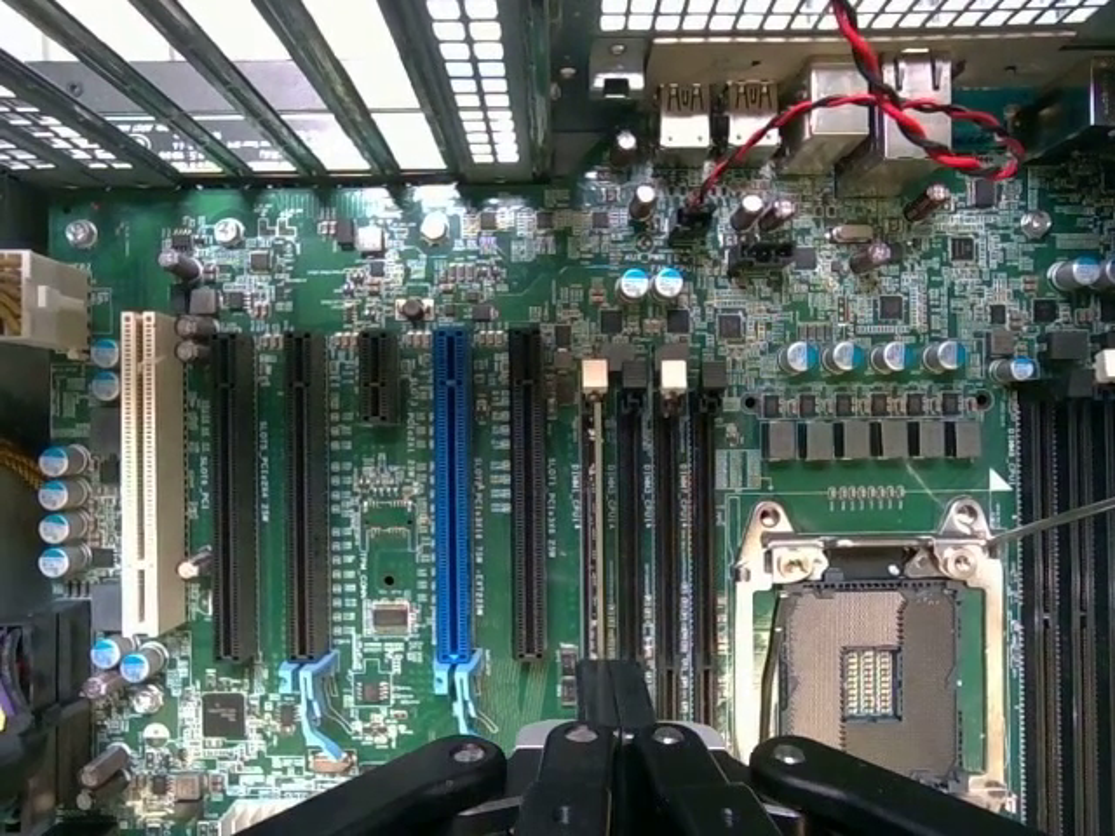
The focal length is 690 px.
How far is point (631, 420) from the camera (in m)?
0.191
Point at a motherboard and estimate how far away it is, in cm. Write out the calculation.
Pixel: (412, 451)
Endpoints: (55, 509), (1021, 484)
Size in pixels = sqrt((1021 - 55)**2 + (509 - 484)**2) = 966 px
Physical size ~ 27.0 cm
Depth = focal length * physical size / size in pixels = 690 * 27.0 / 966 = 19.3 cm
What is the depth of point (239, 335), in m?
0.186
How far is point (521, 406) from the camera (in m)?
0.187
